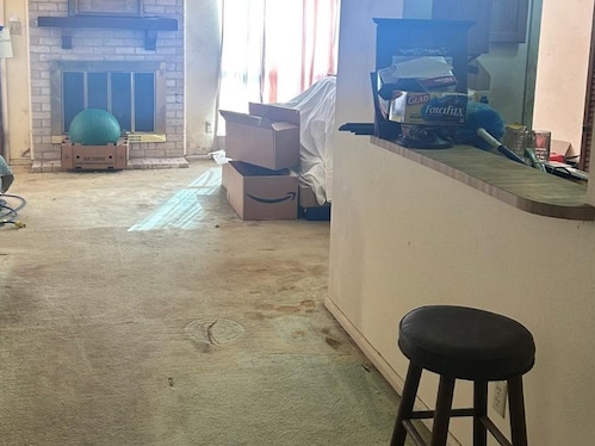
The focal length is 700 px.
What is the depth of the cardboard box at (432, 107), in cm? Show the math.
Edge pixels: (389, 109), (466, 109)
Physical size: about 25.0 cm
Apparent size = 466 - 389 = 77 px
Depth = focal length * physical size / apparent size = 700 * 25.0 / 77 = 227.3 cm
